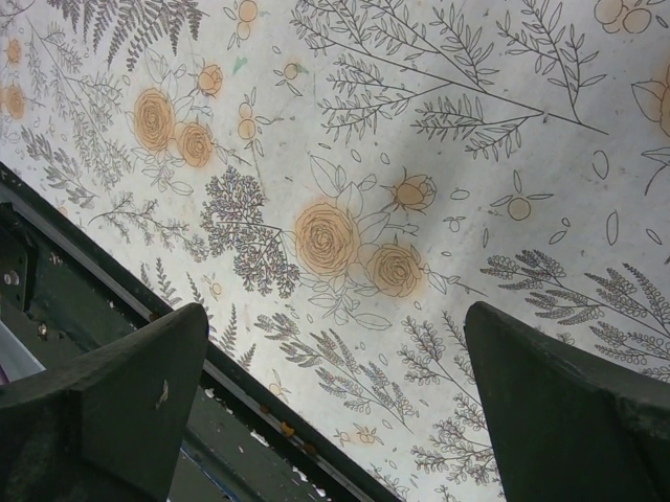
Question: Is point (x=271, y=107) nearer than 5 inches to the camera or not?
Answer: No.

Question: Is point (x=350, y=231) nearer than 5.9 inches to the camera or not?
Answer: No.

Question: Is point (x=532, y=268) nearer than 4 inches to the camera or not?
Answer: No.

Question: Is point (x=108, y=289) nearer than 6 inches to the camera or not?
Answer: No.

Question: Is point (x=363, y=106) nearer than 20 inches to the camera or not?
Answer: Yes.

